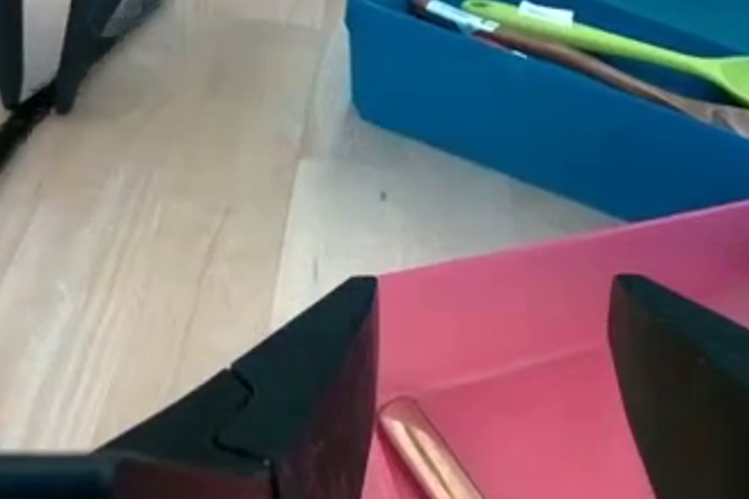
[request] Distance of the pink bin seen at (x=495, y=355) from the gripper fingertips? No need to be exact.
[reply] 16 centimetres
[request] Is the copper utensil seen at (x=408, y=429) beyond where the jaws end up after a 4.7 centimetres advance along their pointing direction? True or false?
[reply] True
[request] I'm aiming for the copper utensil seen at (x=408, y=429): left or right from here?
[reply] Left
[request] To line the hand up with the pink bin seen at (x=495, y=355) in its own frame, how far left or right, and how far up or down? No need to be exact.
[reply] Right by 2 centimetres / down by 9 centimetres
